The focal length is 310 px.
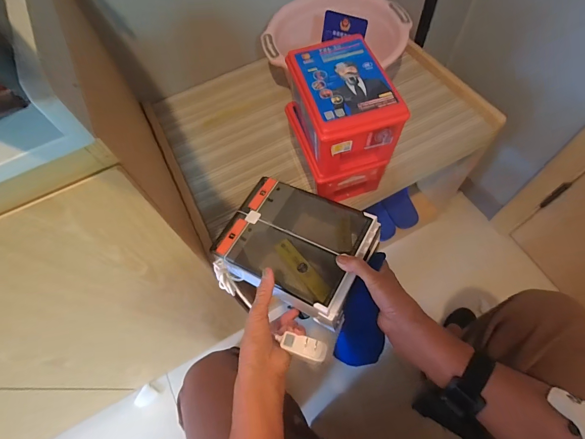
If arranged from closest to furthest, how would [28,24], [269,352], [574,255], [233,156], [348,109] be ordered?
[28,24] < [269,352] < [348,109] < [233,156] < [574,255]

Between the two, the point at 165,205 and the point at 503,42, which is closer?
the point at 165,205

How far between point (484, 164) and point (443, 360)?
33.73 inches

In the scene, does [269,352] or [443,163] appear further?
[443,163]

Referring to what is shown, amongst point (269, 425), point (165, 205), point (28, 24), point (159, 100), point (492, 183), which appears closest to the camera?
point (28, 24)

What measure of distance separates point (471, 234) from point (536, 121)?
14.39 inches

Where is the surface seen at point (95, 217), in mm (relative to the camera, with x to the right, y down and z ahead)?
(-196, -2, 311)

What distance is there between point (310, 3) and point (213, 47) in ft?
0.83

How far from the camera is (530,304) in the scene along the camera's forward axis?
506mm

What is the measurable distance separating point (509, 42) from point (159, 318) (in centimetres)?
104.9

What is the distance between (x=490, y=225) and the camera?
1024 millimetres

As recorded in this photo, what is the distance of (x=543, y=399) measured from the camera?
0.975 feet

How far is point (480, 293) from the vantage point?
945 mm

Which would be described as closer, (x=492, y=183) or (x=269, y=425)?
(x=269, y=425)

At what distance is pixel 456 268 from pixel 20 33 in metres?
1.10

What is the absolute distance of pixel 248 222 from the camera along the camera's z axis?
513 millimetres

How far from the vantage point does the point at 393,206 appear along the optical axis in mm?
991

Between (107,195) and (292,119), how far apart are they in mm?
396

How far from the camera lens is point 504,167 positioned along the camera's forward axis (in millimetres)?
960

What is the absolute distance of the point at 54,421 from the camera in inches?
47.85

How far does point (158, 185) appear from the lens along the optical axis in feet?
2.06

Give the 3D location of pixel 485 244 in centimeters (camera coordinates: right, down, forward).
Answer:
(61.8, 7.9, 100.4)

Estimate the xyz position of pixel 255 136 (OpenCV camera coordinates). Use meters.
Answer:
(-0.087, -0.195, 0.736)
